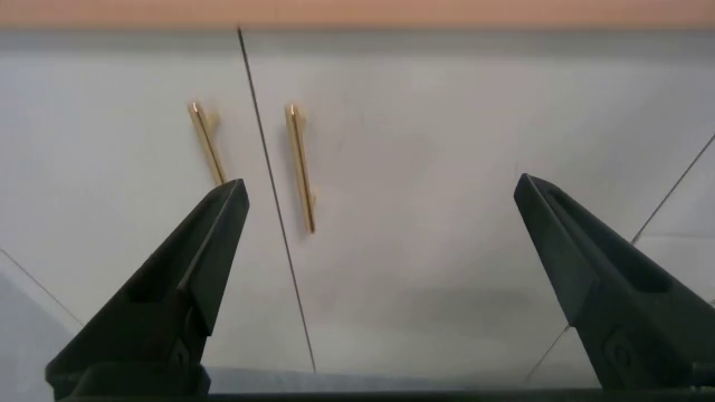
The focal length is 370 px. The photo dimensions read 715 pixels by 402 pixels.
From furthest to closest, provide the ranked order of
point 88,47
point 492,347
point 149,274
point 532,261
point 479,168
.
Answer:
point 492,347 → point 532,261 → point 479,168 → point 88,47 → point 149,274

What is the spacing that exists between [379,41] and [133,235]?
368 mm

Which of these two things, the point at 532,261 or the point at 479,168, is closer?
the point at 479,168

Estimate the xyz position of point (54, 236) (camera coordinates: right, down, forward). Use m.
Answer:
(-0.372, 0.038, 0.439)

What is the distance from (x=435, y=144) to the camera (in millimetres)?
322

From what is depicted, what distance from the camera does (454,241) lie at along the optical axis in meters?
0.420

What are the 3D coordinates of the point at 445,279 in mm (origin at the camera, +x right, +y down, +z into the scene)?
(115, 97, 477)

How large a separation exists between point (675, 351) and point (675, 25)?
0.276m

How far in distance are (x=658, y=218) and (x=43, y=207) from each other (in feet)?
2.206

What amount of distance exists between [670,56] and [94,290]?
712mm

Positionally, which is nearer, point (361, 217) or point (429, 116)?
point (429, 116)

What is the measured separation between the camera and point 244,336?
0.632 m

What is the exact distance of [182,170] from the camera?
0.356 meters

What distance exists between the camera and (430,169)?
1.124 feet

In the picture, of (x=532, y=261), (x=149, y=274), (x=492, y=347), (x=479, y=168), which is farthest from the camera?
(x=492, y=347)

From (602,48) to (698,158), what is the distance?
0.168 m

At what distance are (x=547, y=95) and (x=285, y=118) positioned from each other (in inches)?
8.34

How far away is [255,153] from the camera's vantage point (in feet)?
1.110

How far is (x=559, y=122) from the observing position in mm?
300

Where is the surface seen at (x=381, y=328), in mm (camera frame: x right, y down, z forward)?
(39, 202, 594)

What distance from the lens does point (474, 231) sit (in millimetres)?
406

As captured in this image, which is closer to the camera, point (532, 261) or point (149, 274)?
point (149, 274)

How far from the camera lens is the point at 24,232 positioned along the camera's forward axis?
436mm
